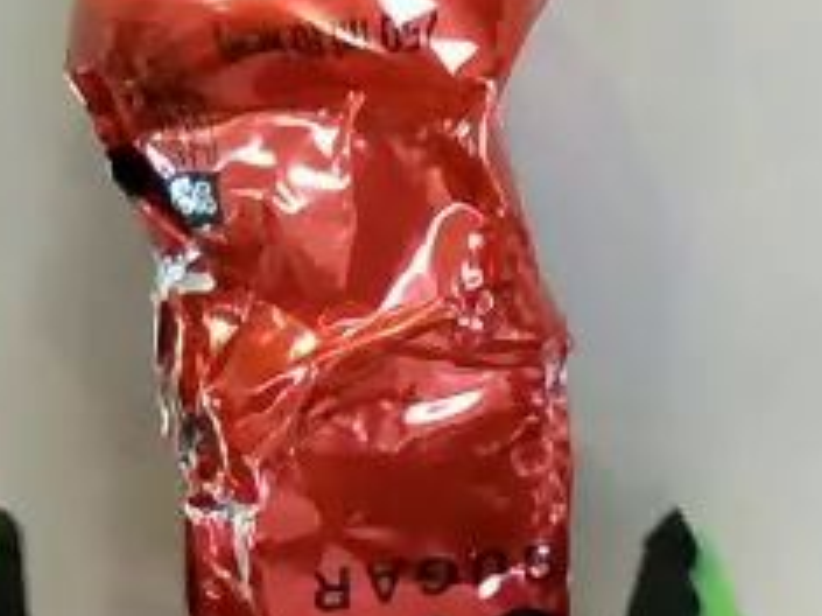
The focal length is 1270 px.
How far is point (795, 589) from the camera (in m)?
0.171
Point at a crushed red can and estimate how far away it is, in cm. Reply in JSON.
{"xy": [288, 71], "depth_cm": 11.8}
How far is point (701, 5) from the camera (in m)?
0.157
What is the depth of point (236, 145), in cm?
12.1
